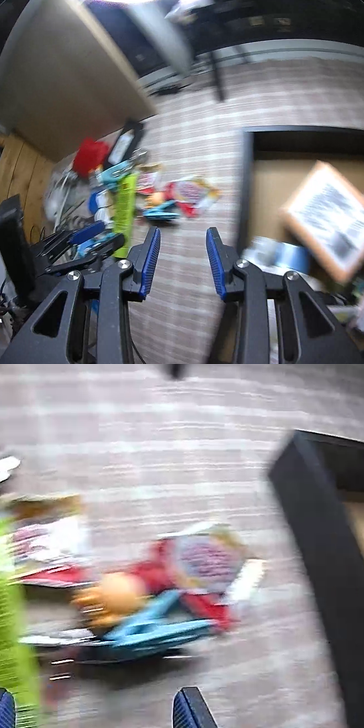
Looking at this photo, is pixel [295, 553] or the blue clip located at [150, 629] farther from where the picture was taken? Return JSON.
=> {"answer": "pixel [295, 553]"}
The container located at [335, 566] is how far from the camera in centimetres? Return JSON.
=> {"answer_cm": 23.0}
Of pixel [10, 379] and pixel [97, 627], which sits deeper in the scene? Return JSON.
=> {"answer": "pixel [10, 379]"}
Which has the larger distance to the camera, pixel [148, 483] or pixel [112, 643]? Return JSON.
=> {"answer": "pixel [148, 483]"}
